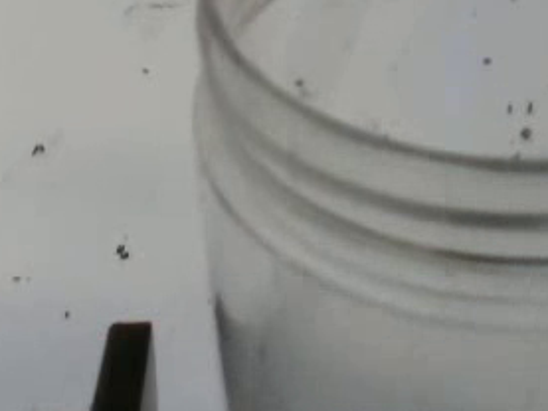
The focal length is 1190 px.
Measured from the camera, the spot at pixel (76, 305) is thirteen inches away.
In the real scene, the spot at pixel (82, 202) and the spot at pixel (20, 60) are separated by three inches, point to point.
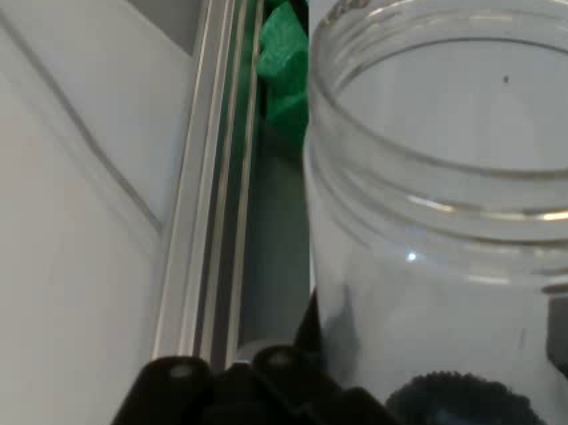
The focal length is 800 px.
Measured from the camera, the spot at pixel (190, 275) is twenty-seven inches away.
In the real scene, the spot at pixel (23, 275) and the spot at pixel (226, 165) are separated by nine inches, point to point.
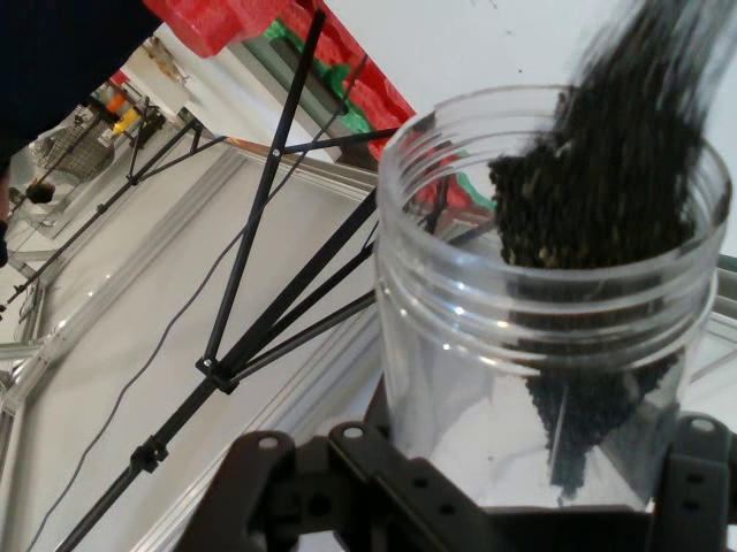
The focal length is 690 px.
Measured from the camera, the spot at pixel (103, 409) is eighty-four inches away.
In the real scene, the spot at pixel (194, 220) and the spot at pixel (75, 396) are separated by thirty-two inches, point to point.
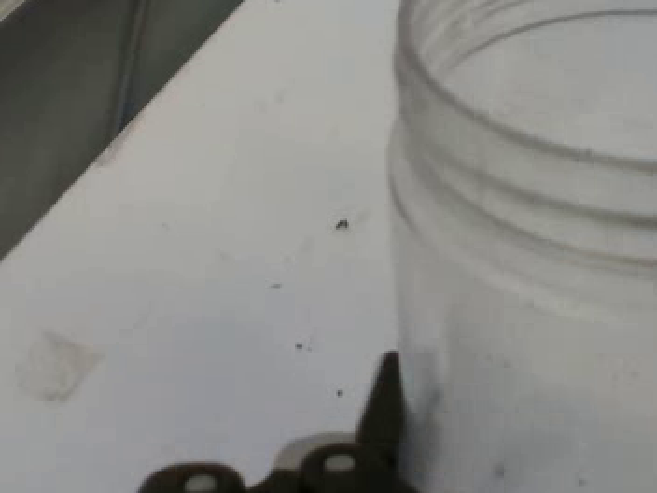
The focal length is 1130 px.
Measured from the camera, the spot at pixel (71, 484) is twelve inches away.
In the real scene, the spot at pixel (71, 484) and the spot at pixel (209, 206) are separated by four inches, point to point.
